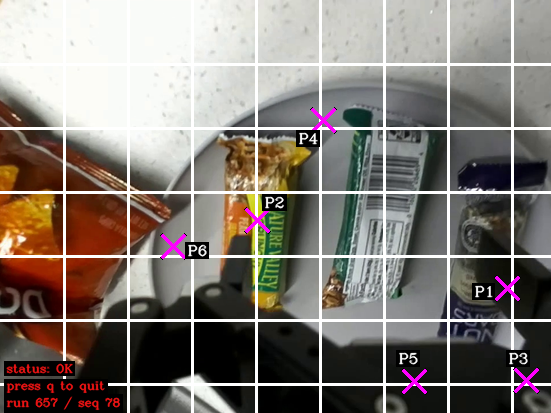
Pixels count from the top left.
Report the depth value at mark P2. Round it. 10 inches
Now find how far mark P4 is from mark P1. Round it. 6 inches
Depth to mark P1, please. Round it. 5 inches
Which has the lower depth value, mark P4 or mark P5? Mark P5
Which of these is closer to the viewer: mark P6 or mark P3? Mark P3
